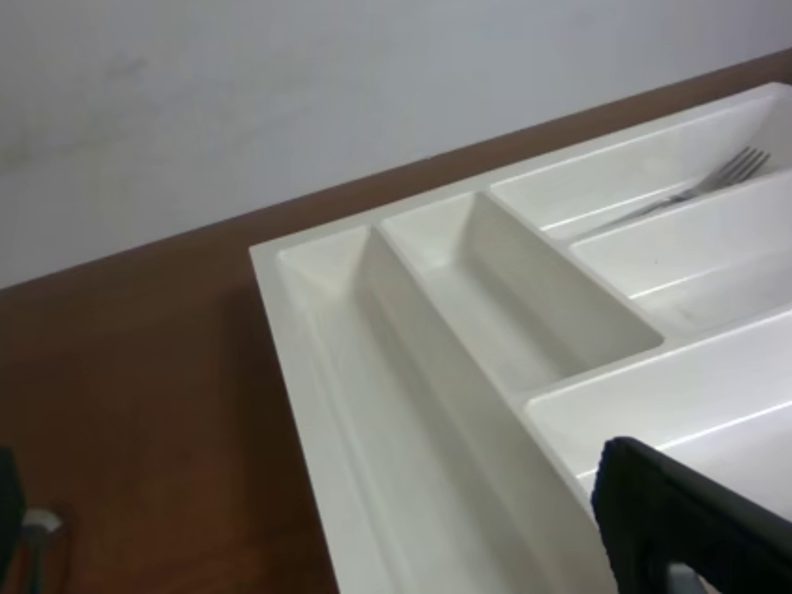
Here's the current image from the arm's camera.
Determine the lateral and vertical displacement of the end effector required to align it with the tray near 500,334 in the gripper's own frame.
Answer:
right: 11.6cm, down: 13.5cm
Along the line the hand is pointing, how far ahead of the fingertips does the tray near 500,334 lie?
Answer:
24.6cm
